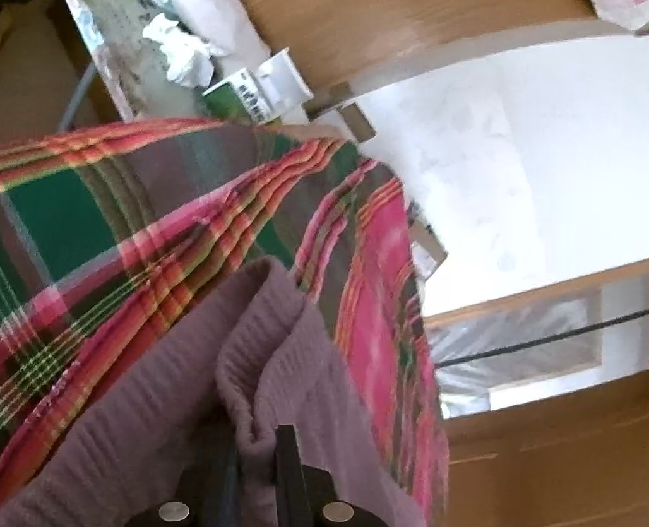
Of the point at (511, 424) and the point at (471, 290), is the latter farther from the camera?
1) Yes 2) No
2)
i need the depth for the point at (441, 341)
1) 1.23 m 2) 2.01 m
2)
How far away from the viewer does the point at (589, 351) sit?
1) 0.64 m 2) 1.08 m 3) 0.38 m 4) 1.84 m
4)
How far would I have to move to get from the point at (372, 325) to the point at (441, 341) in a straight line?
1) 1.72 m 2) 6.58 m 3) 3.36 m 4) 12.88 m
1)
please estimate depth for the point at (372, 325)
1) 0.89 m 2) 0.43 m 3) 1.83 m 4) 0.21 m
2)
What's farther from the viewpoint: the point at (398, 65) or the point at (106, 250)?
1) the point at (398, 65) 2) the point at (106, 250)
1)
How far is it from the point at (106, 250) over to the point at (398, 65)?
1) 1.01 m 2) 0.48 m 3) 2.14 m
1)
Tell me how far it is between the point at (471, 290) and the point at (589, 351).
1) 1.01 m 2) 1.74 m 3) 3.01 m
1)
